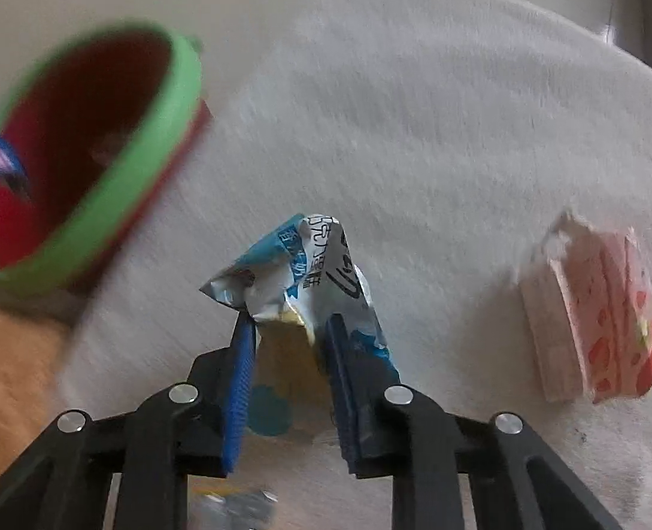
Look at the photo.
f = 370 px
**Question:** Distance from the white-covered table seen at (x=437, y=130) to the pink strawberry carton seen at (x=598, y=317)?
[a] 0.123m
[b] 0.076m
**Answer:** a

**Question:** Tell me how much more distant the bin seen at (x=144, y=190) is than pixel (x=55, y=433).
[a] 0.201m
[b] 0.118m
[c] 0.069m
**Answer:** b

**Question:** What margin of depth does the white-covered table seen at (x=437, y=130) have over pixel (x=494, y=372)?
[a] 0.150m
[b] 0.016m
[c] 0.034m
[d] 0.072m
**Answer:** c

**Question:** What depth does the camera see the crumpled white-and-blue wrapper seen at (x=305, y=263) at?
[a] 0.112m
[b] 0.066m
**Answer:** a

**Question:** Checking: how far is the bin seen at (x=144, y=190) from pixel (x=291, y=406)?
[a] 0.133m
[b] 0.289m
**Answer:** a

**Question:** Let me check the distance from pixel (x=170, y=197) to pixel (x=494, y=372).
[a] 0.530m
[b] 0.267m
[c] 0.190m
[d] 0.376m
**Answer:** c

